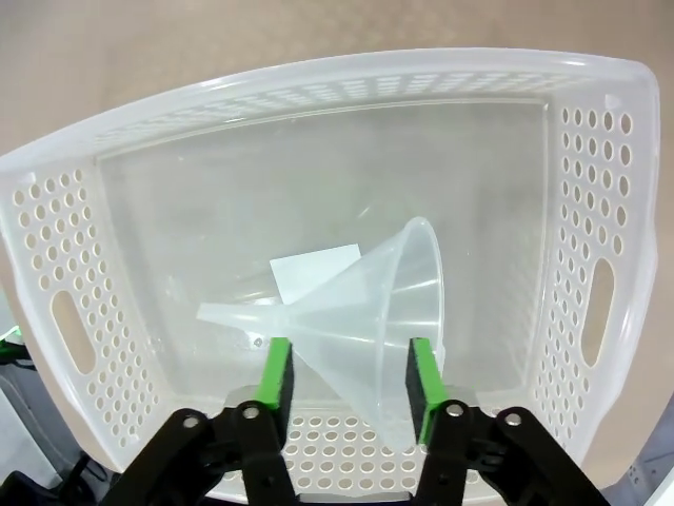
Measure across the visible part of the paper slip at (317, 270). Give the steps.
Real size ≈ 4.9 cm
Edges: (276, 283), (358, 259)
Apparent size = √((358 − 276)² + (283 − 259)²) = 85 px
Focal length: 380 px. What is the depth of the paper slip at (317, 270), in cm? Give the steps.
Distance = focal length × real size ÷ apparent size = 380 × 4.9 ÷ 85 = 21.9 cm
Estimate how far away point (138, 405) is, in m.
0.23
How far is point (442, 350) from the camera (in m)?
0.22
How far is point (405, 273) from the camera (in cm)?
20.6
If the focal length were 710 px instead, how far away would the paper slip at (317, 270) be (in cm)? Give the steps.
Distance = focal length × real size ÷ apparent size = 710 × 4.9 ÷ 85 = 40.9 cm
